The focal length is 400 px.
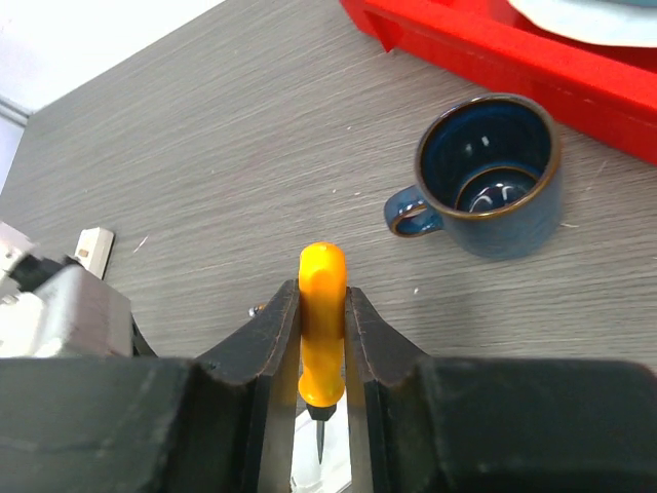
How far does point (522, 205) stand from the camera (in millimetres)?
168

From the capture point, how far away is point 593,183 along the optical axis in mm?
227

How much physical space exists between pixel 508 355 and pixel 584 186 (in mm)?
107

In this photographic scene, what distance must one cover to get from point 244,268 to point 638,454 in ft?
1.069

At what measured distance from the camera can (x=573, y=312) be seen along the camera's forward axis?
21.2 centimetres

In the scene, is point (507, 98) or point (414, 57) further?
point (414, 57)

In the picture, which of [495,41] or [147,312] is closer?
[495,41]

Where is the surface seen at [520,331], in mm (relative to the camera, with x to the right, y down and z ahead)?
(106, 47, 221)

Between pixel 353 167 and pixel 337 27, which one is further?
pixel 337 27

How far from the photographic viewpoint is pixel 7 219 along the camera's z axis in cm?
63.0

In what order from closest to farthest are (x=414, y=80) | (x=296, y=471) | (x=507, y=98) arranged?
(x=507, y=98) < (x=296, y=471) < (x=414, y=80)

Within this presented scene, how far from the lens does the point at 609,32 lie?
0.672 ft

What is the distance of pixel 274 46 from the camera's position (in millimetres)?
425

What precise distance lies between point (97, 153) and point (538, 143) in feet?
1.838

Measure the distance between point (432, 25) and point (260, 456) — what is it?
0.234 metres

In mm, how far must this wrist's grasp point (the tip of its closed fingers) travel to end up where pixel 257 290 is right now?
186

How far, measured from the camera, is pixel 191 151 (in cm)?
43.8

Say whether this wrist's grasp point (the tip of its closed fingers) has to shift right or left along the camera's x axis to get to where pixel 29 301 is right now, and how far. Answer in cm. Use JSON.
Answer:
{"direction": "left", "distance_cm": 8.8}

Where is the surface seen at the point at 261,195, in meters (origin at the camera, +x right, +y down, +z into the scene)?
(-0.062, -0.045, 0.360)

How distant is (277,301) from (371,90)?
0.864 feet

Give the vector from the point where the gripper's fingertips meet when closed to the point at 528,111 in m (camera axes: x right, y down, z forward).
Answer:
(0.093, -0.079, 0.031)

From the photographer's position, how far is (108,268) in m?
0.443

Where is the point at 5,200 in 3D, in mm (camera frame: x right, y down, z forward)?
(-540, -75, 662)

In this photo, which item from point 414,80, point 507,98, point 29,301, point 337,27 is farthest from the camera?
point 337,27

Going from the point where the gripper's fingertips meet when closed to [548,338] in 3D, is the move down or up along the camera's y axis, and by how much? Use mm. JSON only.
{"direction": "down", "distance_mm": 31}

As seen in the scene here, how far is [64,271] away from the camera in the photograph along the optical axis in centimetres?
13.3

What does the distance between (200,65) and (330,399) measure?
1.515 ft
